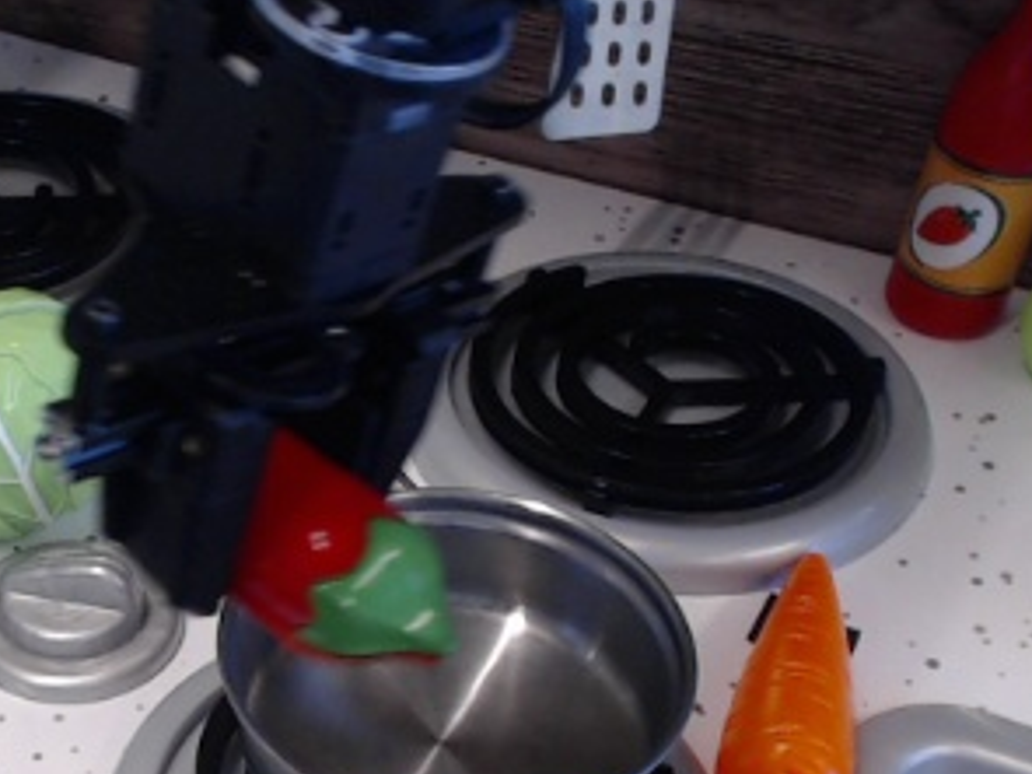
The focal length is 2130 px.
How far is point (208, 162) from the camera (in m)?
0.342
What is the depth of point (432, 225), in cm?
36.4
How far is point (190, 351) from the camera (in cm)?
34.3
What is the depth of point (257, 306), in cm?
33.7
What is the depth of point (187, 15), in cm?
33.2
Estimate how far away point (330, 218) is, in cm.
32.8
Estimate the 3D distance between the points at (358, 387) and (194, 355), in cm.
4.8
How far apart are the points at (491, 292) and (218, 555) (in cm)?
7.4
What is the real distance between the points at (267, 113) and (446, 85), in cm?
3.1
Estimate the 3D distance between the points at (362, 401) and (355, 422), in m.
0.005
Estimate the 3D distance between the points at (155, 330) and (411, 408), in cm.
6.8
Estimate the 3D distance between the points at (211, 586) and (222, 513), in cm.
2.1
